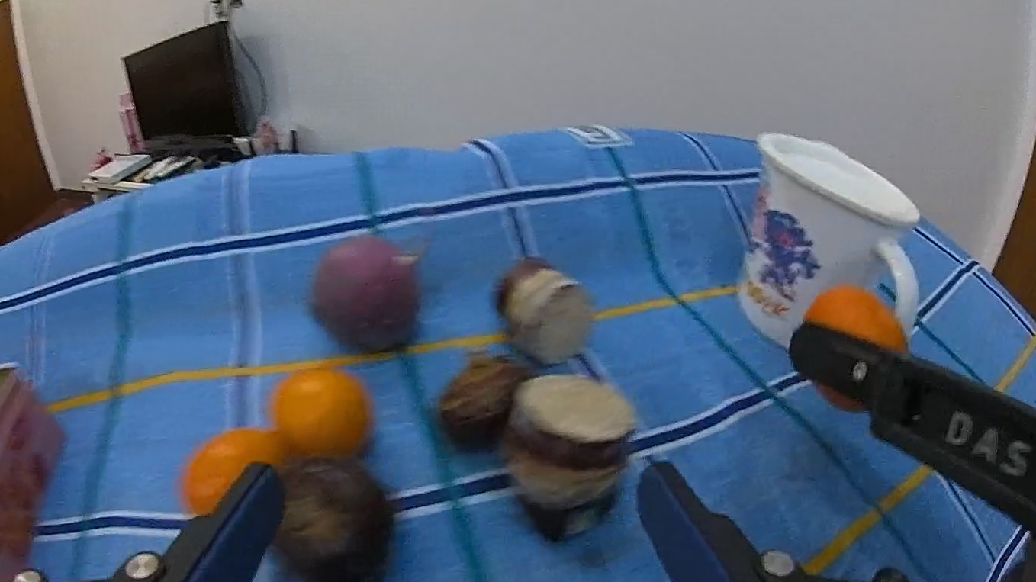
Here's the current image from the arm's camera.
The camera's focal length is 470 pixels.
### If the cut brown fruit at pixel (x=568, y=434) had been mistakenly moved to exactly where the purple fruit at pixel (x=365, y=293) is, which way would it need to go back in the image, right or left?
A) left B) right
B)

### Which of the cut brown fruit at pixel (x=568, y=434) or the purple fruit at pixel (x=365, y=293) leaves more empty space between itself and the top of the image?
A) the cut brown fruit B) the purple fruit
A)

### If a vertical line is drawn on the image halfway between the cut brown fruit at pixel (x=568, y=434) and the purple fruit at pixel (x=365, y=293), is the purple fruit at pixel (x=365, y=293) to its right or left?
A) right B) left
B)

